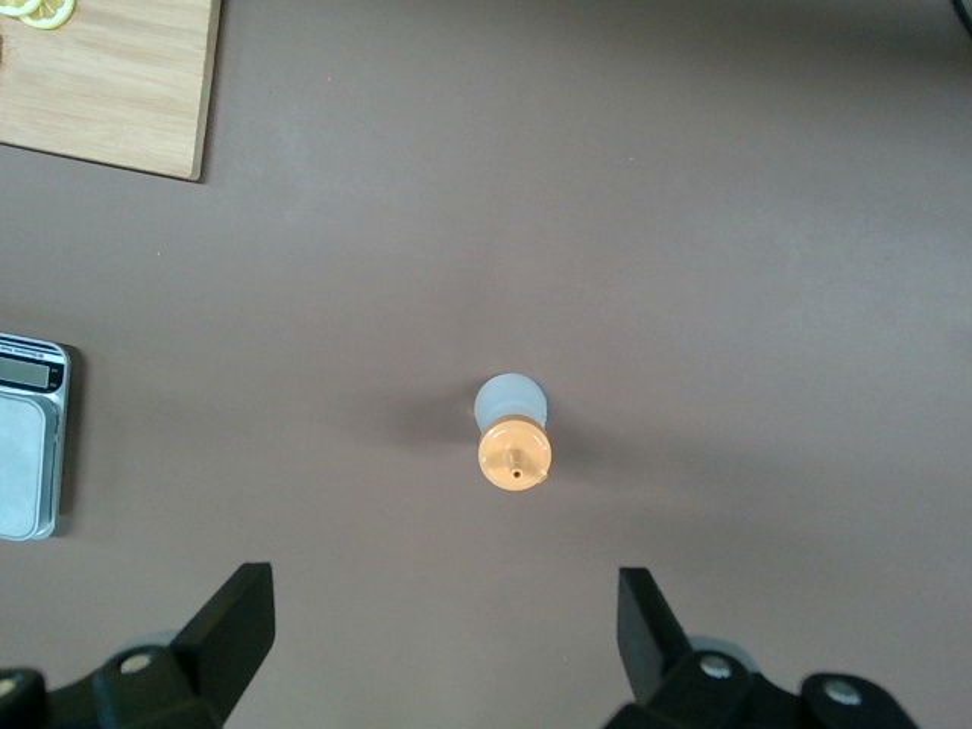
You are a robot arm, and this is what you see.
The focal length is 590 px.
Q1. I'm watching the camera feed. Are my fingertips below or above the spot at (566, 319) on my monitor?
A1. In the frame, the fingertips are below the spot at (566, 319).

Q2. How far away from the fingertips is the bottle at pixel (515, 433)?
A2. Around 26.1 cm, I'd say.

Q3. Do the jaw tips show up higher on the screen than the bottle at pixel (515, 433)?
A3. No.

